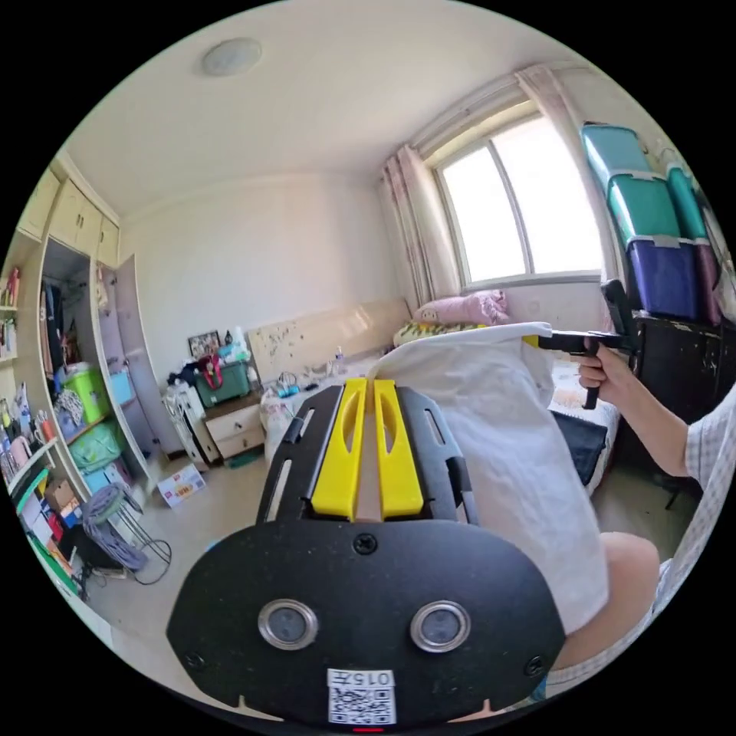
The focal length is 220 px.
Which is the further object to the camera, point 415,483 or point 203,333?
point 203,333

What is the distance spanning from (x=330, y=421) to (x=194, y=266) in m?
2.517

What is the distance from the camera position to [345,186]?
2.088m

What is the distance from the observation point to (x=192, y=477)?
1.202 m

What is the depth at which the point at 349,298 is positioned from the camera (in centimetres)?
238.3

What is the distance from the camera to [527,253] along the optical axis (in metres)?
1.436

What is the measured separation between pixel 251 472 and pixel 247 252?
2066 mm

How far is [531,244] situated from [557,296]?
1.925 ft

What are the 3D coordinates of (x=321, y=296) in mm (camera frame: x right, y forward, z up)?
(-547, 2225, 876)

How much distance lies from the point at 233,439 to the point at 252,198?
2.466 meters

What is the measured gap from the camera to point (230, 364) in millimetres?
1588

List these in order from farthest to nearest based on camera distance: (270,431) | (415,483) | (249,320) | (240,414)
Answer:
(249,320) > (240,414) > (270,431) > (415,483)

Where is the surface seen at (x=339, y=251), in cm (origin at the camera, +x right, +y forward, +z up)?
(-37.3, 221.9, 143.9)

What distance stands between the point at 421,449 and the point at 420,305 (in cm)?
255.7

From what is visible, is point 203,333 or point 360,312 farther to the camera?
point 360,312

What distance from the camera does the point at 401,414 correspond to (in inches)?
3.75

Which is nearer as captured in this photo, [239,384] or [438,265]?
[239,384]

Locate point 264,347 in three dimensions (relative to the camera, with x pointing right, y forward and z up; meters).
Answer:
(-1.056, 1.969, 0.286)

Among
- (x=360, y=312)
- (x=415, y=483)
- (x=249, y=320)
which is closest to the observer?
(x=415, y=483)

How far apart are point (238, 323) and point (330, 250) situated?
1270 millimetres

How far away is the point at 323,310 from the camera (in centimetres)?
225.7

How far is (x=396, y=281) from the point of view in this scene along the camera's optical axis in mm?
2633

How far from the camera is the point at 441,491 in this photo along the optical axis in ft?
0.207
